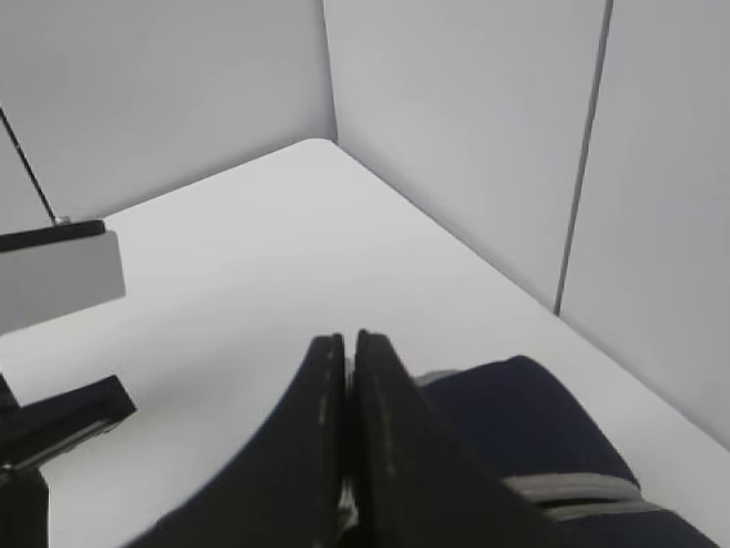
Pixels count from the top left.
The surface at <149, 17> lies at roughly 64.1cm from the camera.
A straight line from the surface at <617, 196> to the surface at <368, 322> would be 23.5cm long.
The surface at <368, 322> lies at roughly 56.7cm from the camera.
The distance between the lens and the surface at <690, 1> is 33.8cm.
The surface at <30, 85> sits 61.4cm from the camera.
The distance between the lens and the surface at <17, 49> is 59.1cm.
Of the pair the surface at <449, 468> and the surface at <617, 196>, the one farther out is the surface at <617, 196>.
The surface at <30, 85> lies at a distance from the surface at <449, 468> of about 67.1cm.
